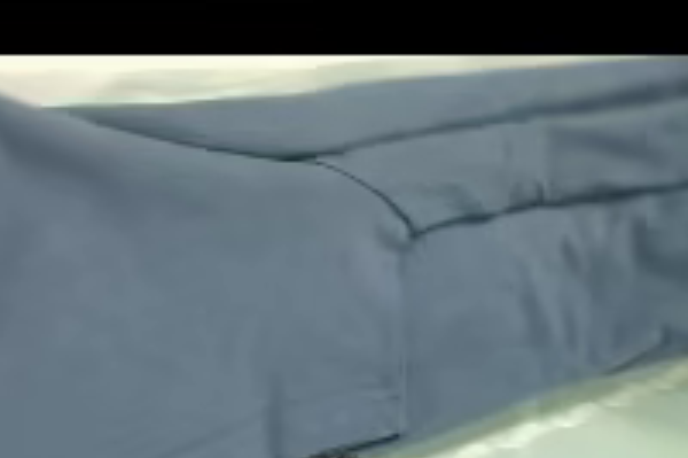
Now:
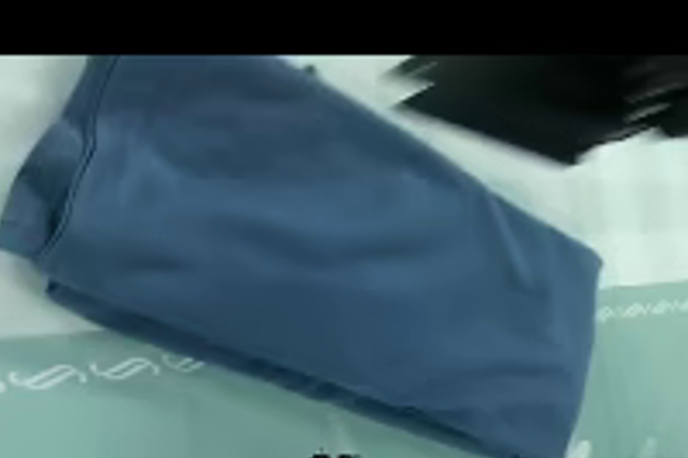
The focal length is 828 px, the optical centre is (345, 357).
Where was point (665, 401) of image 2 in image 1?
out of view
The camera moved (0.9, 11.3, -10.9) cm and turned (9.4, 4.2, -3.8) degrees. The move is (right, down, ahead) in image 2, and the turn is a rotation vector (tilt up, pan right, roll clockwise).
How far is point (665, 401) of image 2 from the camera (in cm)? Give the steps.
Match in image 1: out of view, so can't triangulate
Estimated depth ≈ 60.5 cm
